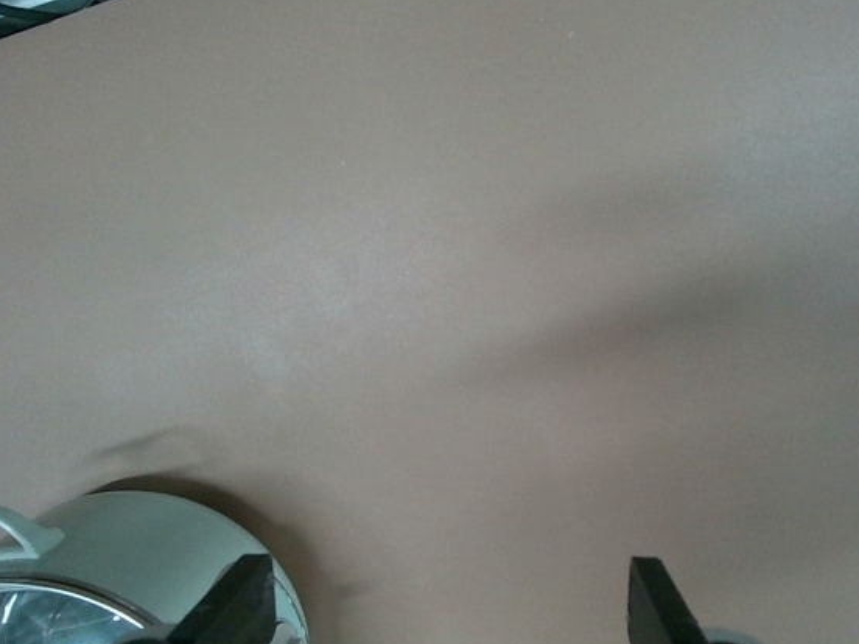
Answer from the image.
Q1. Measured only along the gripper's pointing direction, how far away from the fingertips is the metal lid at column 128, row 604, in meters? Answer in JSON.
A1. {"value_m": 0.161}

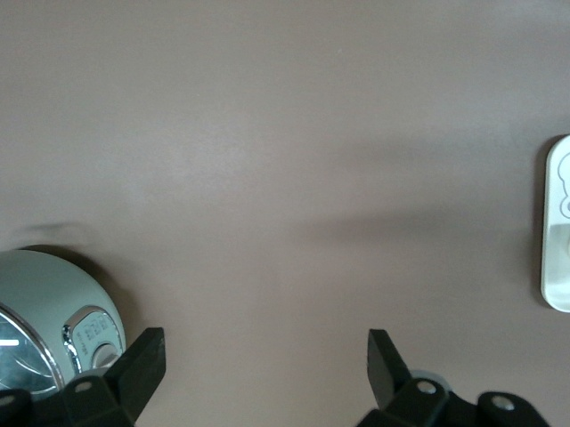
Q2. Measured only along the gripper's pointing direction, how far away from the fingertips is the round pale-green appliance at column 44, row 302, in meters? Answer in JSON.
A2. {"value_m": 0.198}

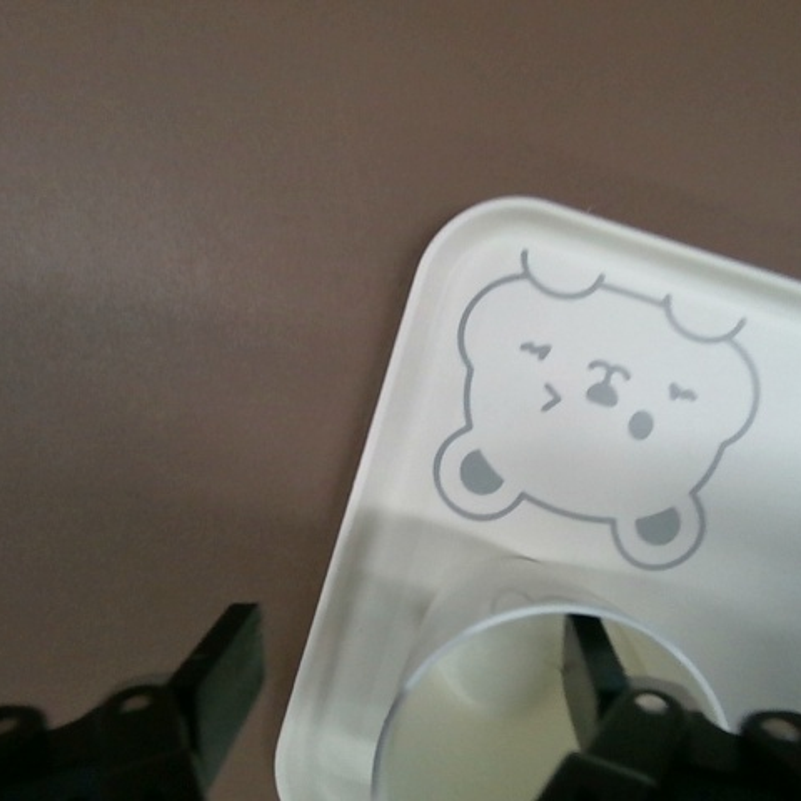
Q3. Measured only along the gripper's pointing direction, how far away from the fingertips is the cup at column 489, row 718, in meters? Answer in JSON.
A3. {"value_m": 0.039}

